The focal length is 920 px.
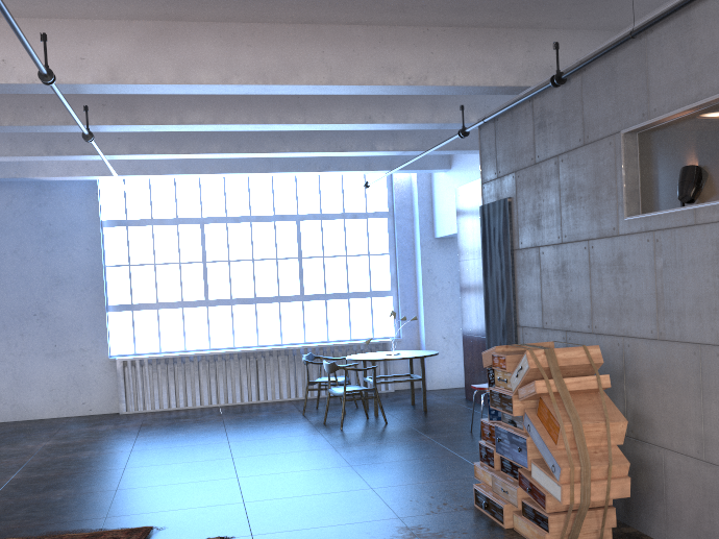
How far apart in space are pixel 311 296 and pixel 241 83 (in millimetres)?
7838

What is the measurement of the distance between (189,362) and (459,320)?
439cm

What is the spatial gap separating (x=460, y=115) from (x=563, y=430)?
5092 mm

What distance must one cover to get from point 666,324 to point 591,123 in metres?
1.73

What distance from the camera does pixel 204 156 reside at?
1170cm

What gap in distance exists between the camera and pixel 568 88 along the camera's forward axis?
700 cm

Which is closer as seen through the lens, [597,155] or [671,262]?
[671,262]

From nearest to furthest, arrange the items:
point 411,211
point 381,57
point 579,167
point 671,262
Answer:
point 671,262 → point 579,167 → point 381,57 → point 411,211

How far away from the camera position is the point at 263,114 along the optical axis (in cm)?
960

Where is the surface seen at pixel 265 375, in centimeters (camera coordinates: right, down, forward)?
(-150, 170, 1486)

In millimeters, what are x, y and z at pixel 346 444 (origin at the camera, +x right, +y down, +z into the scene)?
(-145, 1972, 10352)

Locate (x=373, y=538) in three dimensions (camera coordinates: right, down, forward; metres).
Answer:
(0.10, 1.89, 6.40)

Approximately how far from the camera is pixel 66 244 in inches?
575

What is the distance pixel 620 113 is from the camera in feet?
20.2

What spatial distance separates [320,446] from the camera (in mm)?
10325

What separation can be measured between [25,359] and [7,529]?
7.37m

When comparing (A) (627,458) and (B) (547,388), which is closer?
(B) (547,388)

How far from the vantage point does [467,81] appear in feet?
26.5

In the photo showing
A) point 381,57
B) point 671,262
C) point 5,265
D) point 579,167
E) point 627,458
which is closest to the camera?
point 671,262

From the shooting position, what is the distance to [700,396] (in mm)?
5261

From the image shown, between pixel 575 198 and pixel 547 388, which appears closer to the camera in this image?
pixel 547 388

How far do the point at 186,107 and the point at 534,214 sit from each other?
3777mm

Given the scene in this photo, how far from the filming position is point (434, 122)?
992 centimetres
